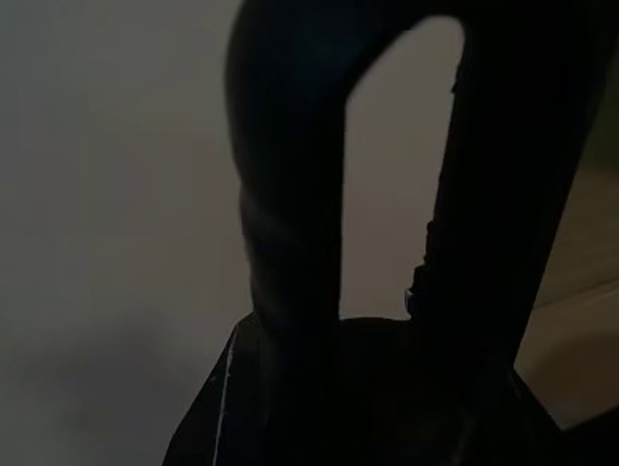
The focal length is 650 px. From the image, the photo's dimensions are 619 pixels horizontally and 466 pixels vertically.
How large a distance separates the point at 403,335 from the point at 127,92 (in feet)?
0.751

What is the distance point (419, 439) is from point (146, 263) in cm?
29.9

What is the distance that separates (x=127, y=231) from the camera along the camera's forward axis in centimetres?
33.1

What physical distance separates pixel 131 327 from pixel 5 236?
0.101 m

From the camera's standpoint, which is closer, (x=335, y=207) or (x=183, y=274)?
(x=335, y=207)

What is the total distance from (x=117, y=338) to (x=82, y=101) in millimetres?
166

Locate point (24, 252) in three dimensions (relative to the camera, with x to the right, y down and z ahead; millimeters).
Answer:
(-143, 10, 320)

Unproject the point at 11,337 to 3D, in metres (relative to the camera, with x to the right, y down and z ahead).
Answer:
(-0.167, 0.058, 0.357)

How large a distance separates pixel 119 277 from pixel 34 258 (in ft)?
0.154

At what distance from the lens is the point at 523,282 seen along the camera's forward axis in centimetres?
6.5

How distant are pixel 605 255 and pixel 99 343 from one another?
72.3 centimetres

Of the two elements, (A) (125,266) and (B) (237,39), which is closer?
(B) (237,39)

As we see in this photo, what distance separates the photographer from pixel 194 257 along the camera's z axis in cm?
35.9

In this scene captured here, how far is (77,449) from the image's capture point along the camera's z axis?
0.454 m

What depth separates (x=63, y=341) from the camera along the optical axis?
14.69 inches

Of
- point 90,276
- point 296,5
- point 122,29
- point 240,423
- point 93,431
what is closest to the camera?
point 296,5

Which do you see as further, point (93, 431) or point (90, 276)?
point (93, 431)

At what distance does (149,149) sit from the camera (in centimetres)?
30.0

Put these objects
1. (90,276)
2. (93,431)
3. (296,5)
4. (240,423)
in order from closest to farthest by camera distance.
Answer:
(296,5), (240,423), (90,276), (93,431)

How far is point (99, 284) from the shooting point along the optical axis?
35.1 centimetres

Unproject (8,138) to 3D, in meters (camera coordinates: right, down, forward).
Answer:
(-0.130, -0.041, 0.272)

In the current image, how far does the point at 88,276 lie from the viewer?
1.130 ft

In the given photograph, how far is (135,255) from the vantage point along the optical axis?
34.4cm
